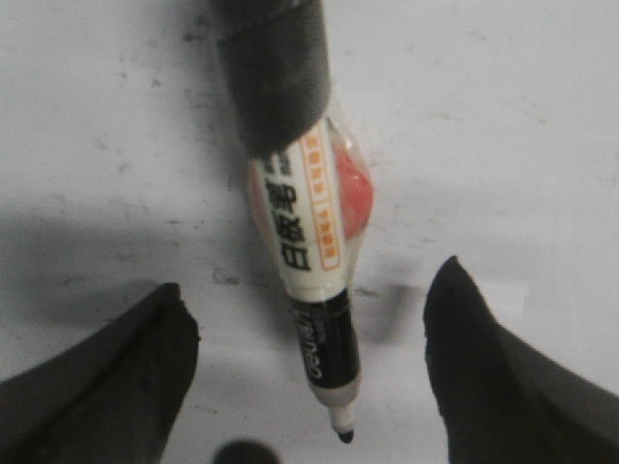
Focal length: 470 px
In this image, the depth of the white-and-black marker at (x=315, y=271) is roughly 4 in.
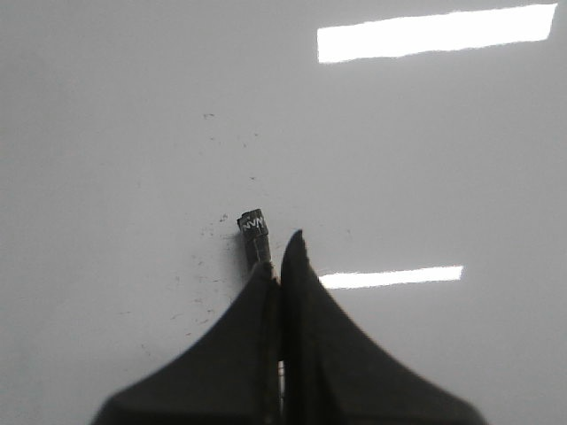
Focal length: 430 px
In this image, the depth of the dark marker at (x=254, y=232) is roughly 13 in.
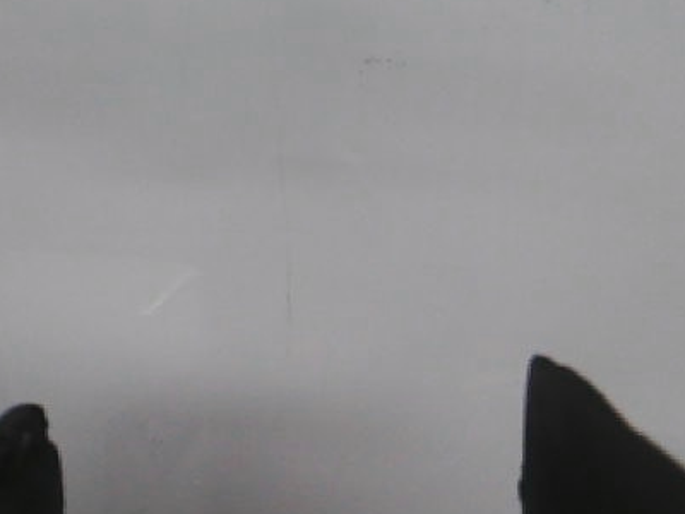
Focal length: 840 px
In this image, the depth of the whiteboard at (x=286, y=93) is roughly 11 in.
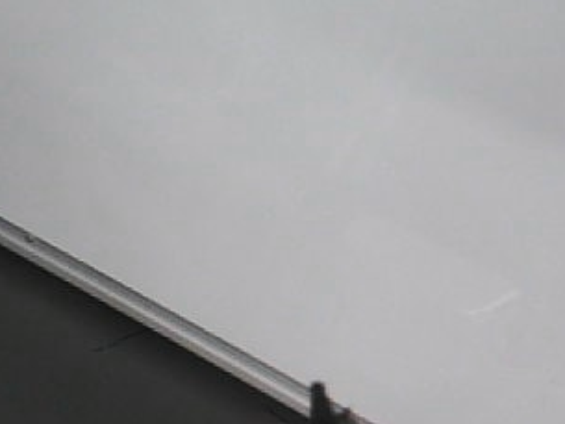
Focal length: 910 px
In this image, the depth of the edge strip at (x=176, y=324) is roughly 21 in.
